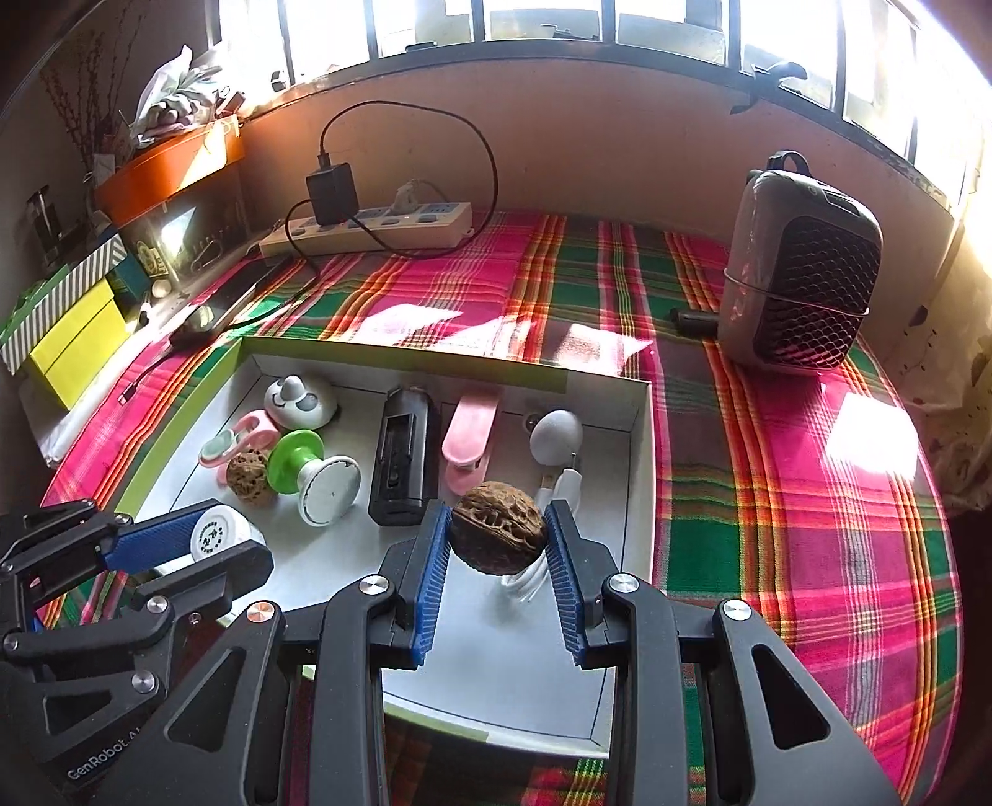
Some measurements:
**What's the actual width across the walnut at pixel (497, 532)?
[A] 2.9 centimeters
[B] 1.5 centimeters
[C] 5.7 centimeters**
A

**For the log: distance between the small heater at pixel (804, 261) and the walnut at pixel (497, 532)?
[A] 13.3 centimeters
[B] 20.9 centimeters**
B

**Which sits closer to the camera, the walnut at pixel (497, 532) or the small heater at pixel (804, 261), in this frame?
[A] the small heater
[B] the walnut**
B

